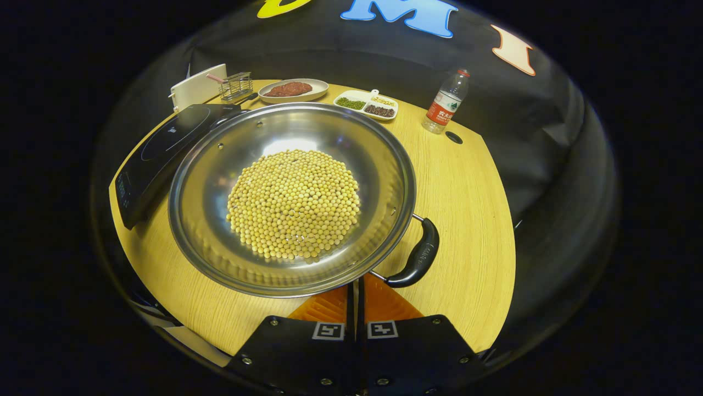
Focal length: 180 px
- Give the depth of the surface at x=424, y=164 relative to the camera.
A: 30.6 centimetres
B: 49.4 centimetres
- A
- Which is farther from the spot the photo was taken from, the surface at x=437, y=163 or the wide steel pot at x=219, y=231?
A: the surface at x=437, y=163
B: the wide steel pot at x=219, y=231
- A
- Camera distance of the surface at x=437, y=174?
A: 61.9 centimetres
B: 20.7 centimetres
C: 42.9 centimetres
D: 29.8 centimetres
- D
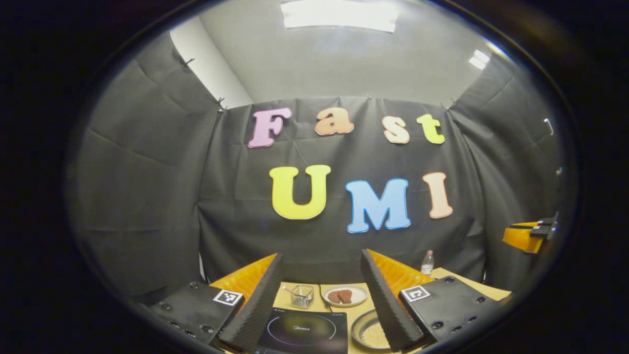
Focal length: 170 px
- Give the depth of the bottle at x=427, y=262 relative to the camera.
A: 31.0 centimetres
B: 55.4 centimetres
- B
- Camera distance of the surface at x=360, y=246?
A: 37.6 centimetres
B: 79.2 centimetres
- B
